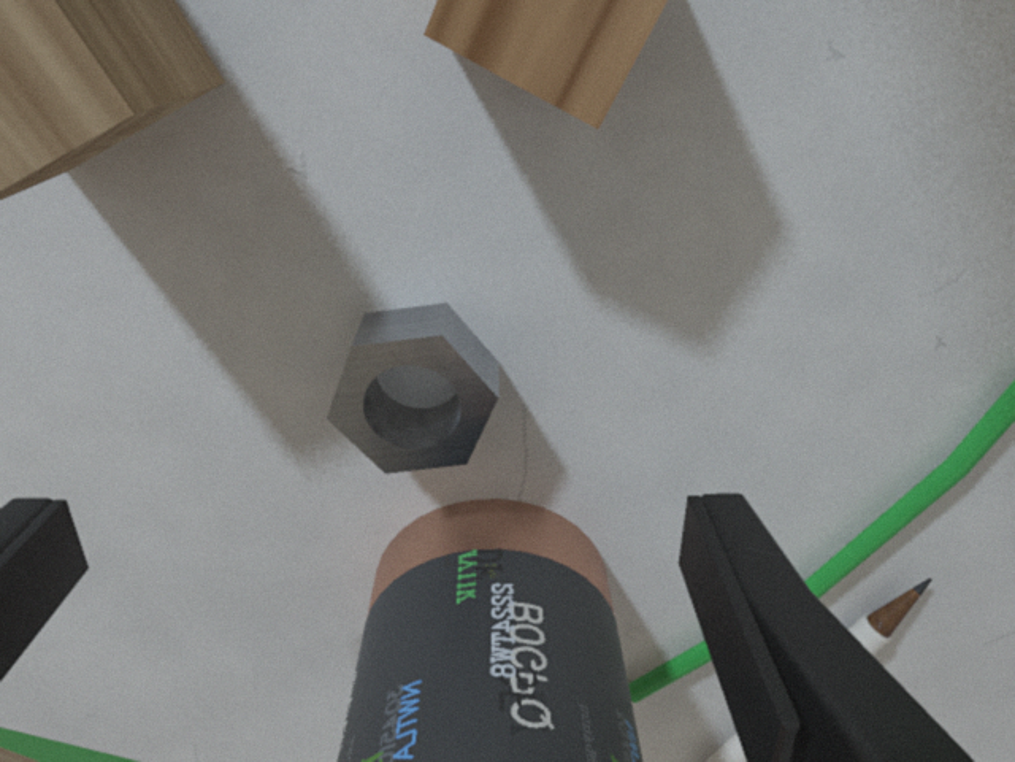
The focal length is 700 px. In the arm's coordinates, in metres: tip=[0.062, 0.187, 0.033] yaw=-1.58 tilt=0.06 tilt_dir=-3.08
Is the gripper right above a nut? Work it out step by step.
Nut: pixel (408, 426)
Where the gripper would land: (410, 396)
Error right in the picture ≈ 0.001 m
Error up in the picture ≈ -0.002 m
Picture right, in the arm's axes = (cos(yaw), sin(yaw)) = (cos(-1.58), sin(-1.58)) = (-0.009, -1.000)
Picture up, in the arm's axes = (-sin(yaw), cos(yaw)) = (1.000, -0.009)
Move = error right * picture right + error up * picture up = 0.001 * (-0.009, -1.000) + (-0.002) * (1.000, -0.009) = (-0.002, -0.001) m
New position = tip + move = (0.062, 0.187) + (-0.002, -0.001) = (0.060, 0.186) m
Length of the move = sqrt((-0.002)^2 + (-0.001)^2) = 0.002 m
Lined up (within 0.02 m)? 0.002 < 0.02, so yes
